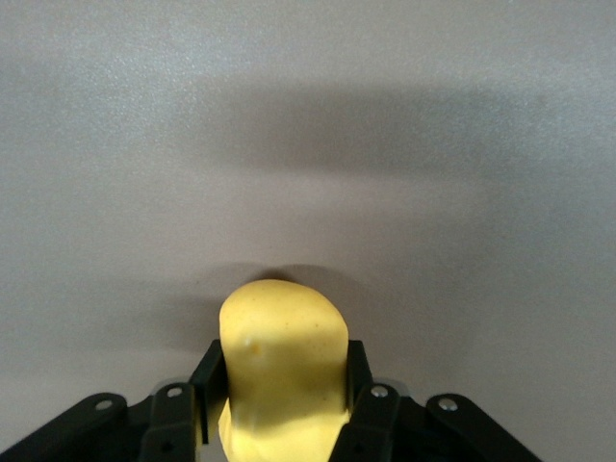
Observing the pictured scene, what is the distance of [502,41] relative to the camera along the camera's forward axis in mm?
132

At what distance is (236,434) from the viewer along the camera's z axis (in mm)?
135

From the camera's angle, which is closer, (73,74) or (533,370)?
(73,74)

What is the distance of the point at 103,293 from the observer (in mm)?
160

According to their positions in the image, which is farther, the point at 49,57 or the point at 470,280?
the point at 470,280

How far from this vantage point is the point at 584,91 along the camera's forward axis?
0.451 ft

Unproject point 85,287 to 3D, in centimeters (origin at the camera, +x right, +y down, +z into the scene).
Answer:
(-9.7, 2.2, 15.9)

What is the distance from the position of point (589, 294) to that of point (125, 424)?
0.616 feet

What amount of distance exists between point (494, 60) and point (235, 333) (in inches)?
5.32

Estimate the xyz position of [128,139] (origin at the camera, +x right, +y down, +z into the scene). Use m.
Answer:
(-0.069, -0.036, 0.140)

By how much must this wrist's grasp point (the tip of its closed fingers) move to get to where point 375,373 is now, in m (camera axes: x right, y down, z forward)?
(0.041, 0.003, 0.010)

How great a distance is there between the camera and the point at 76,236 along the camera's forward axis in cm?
15.2

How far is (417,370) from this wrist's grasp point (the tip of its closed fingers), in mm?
61

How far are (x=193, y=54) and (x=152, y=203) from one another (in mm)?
58

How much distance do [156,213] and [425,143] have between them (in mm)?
110

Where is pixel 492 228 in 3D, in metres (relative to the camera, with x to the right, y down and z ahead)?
(0.075, -0.003, 0.153)

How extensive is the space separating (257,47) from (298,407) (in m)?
0.13

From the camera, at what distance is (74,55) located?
0.13m

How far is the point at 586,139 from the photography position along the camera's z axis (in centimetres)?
14.3

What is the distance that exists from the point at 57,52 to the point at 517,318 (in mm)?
212

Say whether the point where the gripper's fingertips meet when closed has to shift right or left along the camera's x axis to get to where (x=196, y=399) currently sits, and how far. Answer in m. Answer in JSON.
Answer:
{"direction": "left", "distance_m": 0.026}

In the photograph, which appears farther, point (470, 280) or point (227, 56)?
point (470, 280)

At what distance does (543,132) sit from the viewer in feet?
0.47

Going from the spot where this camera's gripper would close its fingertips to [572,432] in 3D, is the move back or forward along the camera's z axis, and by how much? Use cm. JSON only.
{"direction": "forward", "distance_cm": 2.3}

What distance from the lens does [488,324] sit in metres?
0.17
